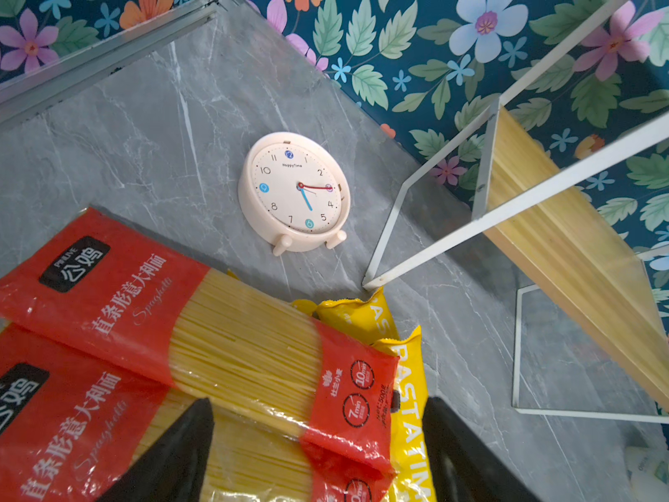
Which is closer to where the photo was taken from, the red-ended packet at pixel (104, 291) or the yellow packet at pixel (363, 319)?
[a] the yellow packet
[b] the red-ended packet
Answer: [b]
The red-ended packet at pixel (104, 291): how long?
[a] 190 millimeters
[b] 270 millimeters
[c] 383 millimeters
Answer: [b]
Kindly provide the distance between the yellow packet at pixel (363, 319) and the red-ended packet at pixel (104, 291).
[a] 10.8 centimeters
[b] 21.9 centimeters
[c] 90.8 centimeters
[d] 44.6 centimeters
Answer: [b]
